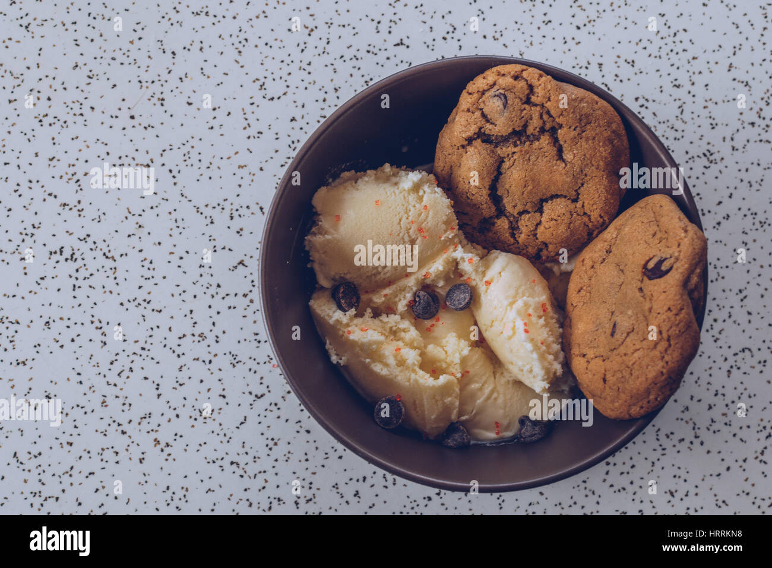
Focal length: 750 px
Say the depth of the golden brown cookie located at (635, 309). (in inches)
~9.3 in
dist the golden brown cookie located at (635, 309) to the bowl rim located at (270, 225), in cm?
~12.1 cm
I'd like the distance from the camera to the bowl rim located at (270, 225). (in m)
~0.249 m
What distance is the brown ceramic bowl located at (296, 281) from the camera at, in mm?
~267 mm
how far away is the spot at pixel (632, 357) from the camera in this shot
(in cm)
~23.8 cm
